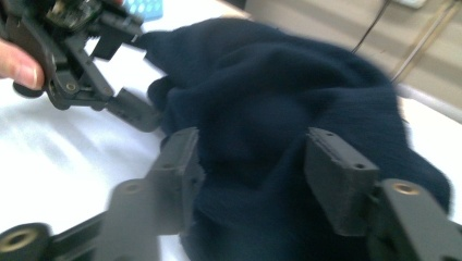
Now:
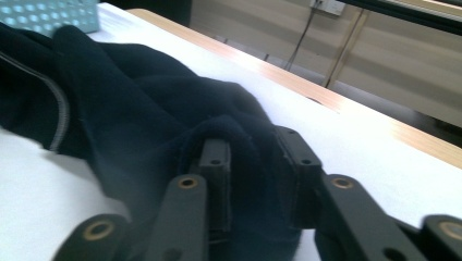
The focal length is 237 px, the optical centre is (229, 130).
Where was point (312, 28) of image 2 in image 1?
[381, 22]
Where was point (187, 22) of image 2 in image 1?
[242, 8]
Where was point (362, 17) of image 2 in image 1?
[450, 12]
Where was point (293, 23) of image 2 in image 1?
[360, 15]
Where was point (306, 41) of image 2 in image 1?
[372, 37]
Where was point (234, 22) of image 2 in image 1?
[291, 10]
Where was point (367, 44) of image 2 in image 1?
[450, 44]
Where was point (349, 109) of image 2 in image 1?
[444, 132]
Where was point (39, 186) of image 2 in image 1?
[102, 197]
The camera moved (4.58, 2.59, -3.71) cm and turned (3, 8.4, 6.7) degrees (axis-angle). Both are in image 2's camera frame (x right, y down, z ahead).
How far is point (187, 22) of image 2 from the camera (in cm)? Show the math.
Match in image 1: (242, 8)
Lens distortion: small
Corrected for the turn = (242, 8) rotated by (-3, -8.4, -6.7) degrees = (194, 24)
Parallax in x = 194 − 187 = 7 px, too small to triangulate
Depth ≈ 138.9 cm
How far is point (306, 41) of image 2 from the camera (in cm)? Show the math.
Match in image 1: (372, 37)
Lens distortion: small
Corrected for the turn = (372, 37) rotated by (-3, -8.4, -6.7) degrees = (316, 44)
Parallax in x = 316 − 306 = 10 px
Pixels from centre = 316 − 229 = 87 px
Depth = (focal length × move right − pixels from centre × move ahead) ÷ parallax = (237 × 4.58 − 87 × (-3.71)) ÷ 10 = (1085.46 − (-322.77)) ÷ 10 = 1408.23 ÷ 10 = 140.8 cm
